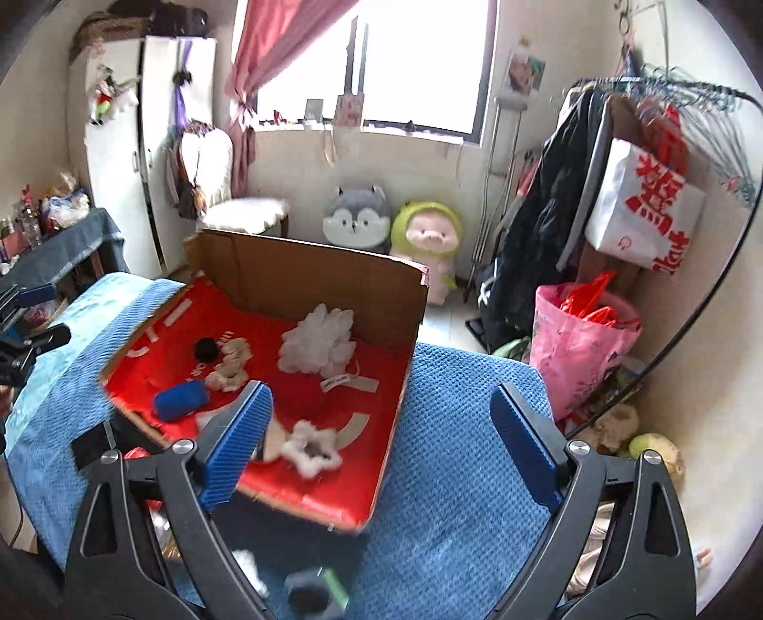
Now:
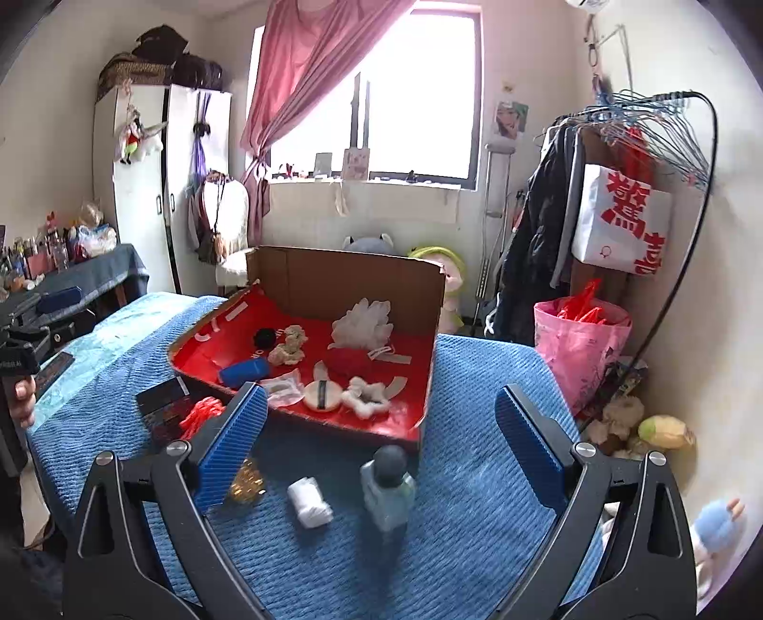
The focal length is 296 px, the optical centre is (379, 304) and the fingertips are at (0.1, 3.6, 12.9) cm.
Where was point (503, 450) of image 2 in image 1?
[473, 524]
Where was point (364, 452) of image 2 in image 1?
[305, 524]
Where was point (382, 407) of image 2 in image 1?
[331, 464]
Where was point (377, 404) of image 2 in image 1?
[325, 459]
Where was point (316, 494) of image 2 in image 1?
[251, 570]
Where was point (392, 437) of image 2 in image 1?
[329, 524]
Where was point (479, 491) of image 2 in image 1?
[434, 576]
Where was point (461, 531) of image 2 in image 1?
[406, 618]
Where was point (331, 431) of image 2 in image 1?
[263, 506]
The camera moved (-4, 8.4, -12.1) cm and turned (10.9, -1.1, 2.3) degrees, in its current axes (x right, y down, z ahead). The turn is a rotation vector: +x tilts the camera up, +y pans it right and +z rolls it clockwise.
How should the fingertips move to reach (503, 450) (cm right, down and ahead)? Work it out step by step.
Same point in image 1: (473, 524)
Lens distortion: too large to triangulate
Depth by eye: about 30.1 cm
Right of the camera: about 15.0 cm
Down from the camera: about 17.5 cm
From the fingertips = (right, down, depth) - fingertips = (15.0, 17.5, 30.1) - (0.1, 3.6, 12.9) = (14.9, 13.9, 17.2) cm
Is that point where the fingertips would close? no
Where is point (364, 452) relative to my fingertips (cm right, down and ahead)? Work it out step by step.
Same point in image 1: (305, 524)
Lens distortion: too large to triangulate
Depth by eye: about 30.1 cm
Right of the camera: about -1.6 cm
Down from the camera: about 16.5 cm
From the fingertips = (right, down, depth) - fingertips = (-1.6, 16.5, 30.1) - (0.1, 3.6, 12.9) = (-1.7, 12.9, 17.2) cm
Is that point where the fingertips would close? no
